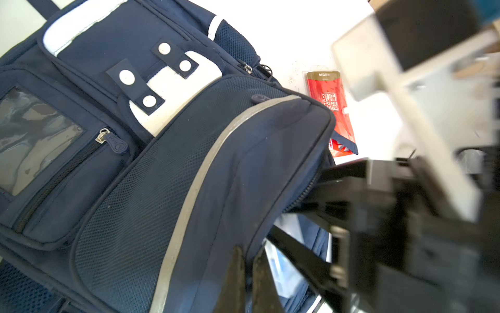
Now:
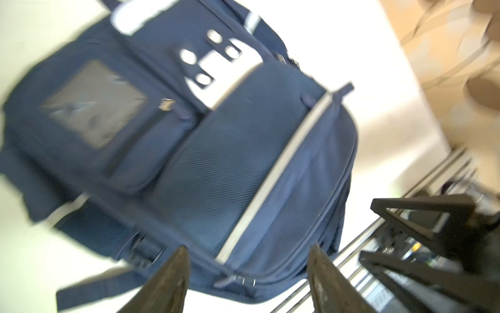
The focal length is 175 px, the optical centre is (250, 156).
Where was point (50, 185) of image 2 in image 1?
out of view
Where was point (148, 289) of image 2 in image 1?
on the gripper
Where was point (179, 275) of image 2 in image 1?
on the gripper
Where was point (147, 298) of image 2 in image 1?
on the gripper
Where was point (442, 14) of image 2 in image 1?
out of view
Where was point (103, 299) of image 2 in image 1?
out of view
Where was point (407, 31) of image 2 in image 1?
out of view
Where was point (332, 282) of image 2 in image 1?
on the gripper
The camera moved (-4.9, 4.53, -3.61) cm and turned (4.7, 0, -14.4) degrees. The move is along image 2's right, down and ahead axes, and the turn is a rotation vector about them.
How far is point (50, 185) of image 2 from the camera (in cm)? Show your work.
Same point in image 1: out of view, so can't triangulate
Depth by eye ≈ 18.6 cm
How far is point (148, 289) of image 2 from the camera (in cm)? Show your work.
Same point in image 1: it moves with the camera, so can't triangulate
Depth by eye ≈ 6.4 cm
